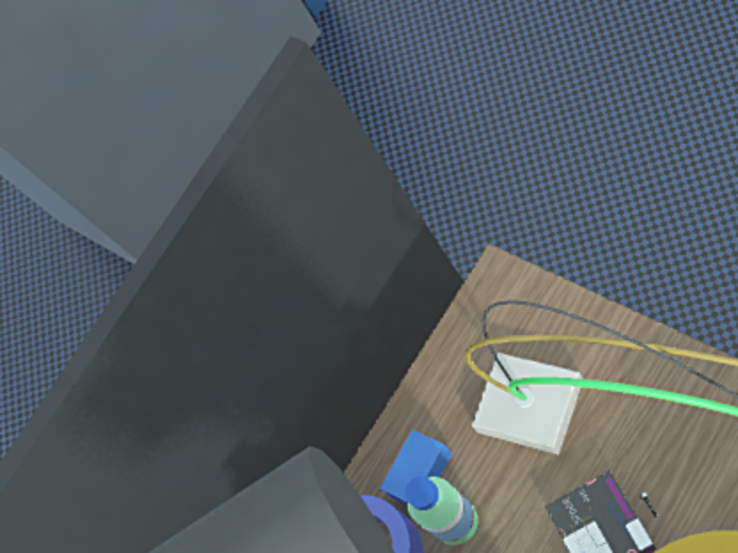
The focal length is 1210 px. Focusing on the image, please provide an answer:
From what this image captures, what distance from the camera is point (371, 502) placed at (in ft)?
3.997

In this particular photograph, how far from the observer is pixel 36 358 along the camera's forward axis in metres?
2.517

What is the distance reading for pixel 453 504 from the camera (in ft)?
3.767

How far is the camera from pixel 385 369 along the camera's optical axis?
1.544 meters

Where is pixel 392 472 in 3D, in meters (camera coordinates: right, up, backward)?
(0.025, -0.202, -1.241)

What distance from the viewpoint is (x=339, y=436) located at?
4.981ft

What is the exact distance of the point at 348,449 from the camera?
1.551 metres

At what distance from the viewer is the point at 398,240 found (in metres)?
1.436

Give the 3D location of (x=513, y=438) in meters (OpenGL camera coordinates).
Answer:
(0.147, -0.165, -1.227)

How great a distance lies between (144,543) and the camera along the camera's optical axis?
1267mm

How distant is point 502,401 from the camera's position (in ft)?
4.058
